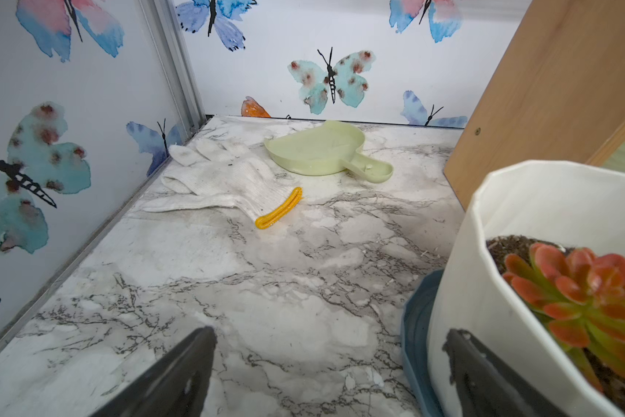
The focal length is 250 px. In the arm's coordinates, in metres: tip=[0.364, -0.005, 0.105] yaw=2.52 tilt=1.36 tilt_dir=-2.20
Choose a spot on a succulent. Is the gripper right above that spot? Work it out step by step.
Succulent: pixel (584, 292)
Going straight down, the gripper lands at: (324, 414)
Offset right in the picture ≈ 0.108 m
Offset up in the picture ≈ 0.016 m
Picture right, in the arm's axes = (cos(yaw), sin(yaw)) = (cos(2.52), sin(2.52)) = (-0.813, 0.582)
Picture up, in the arm's axes = (-sin(yaw), cos(yaw)) = (-0.582, -0.813)
Move = offset right · picture right + offset up · picture up = 0.108 · (-0.813, 0.582) + 0.016 · (-0.582, -0.813) = (-0.097, 0.050) m
New position = tip + move = (0.364, -0.005) + (-0.097, 0.050) = (0.267, 0.045) m
Distance to move = √((-0.097)² + 0.050²) = 0.109 m
Lined up (within 0.02 m)? 0.109 ≥ 0.02, so no
